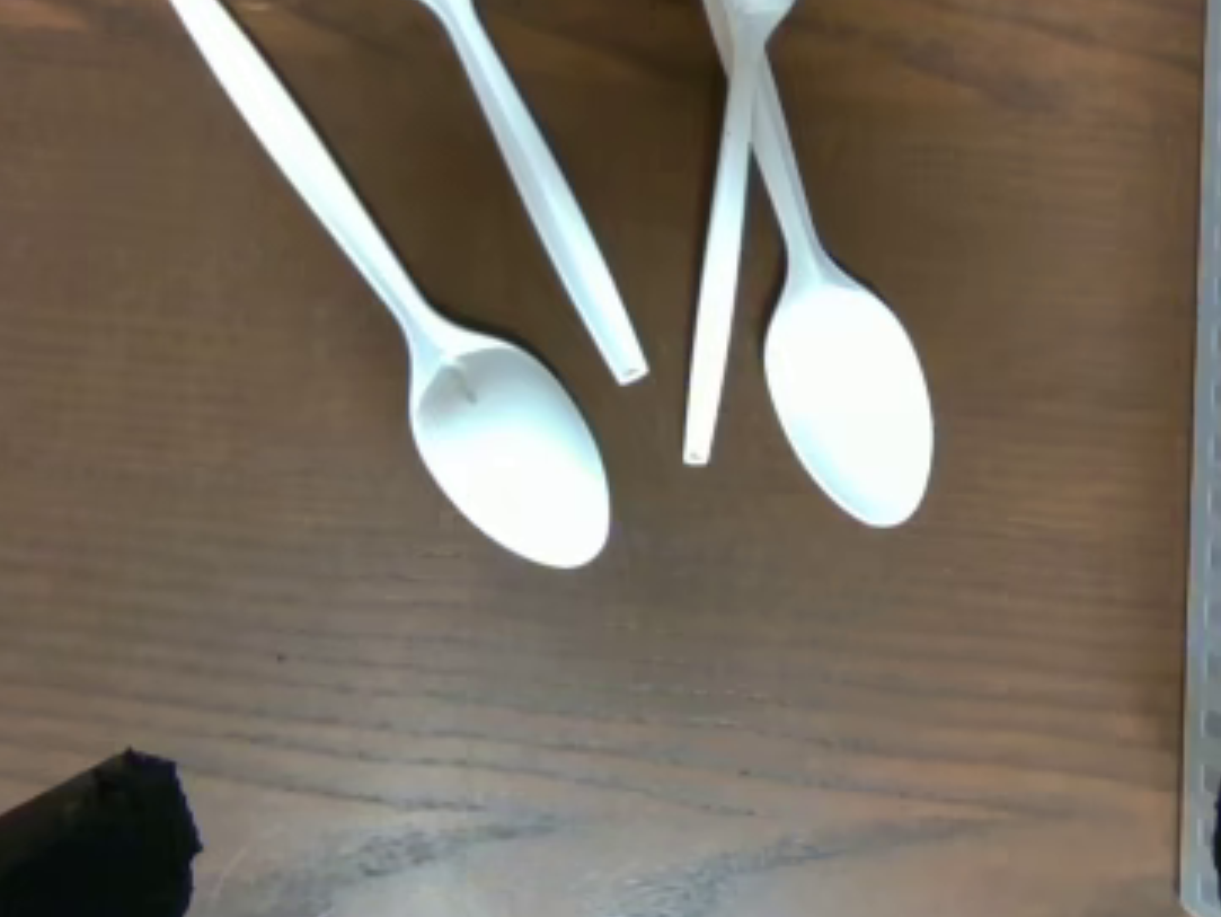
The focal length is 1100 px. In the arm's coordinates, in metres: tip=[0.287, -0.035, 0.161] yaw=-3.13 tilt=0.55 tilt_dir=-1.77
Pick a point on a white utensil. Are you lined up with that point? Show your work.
White utensil: at (498, 428)
Spot straight below the gripper: (593, 628)
Gap right in the image ≈ -0.023 m
Gap up in the image ≈ 0.047 m
Image right, in the arm's axes = (cos(yaw), sin(yaw)) = (cos(-3.13), sin(-3.13)) = (-1.000, -0.012)
Image up, in the arm's axes = (-sin(yaw), cos(yaw)) = (0.012, -1.000)
Move = gap right × image right + gap up × image up = -0.023 × (-1.000, -0.012) + 0.047 × (0.012, -1.000) = (0.024, -0.047) m
Goal = tip + move = (0.287, -0.035) + (0.024, -0.047) = (0.311, -0.082) m
Distance to move = √(0.024² + (-0.047)²) = 0.053 m
Lined up (within 0.02 m)? 0.053 ≥ 0.02, so no
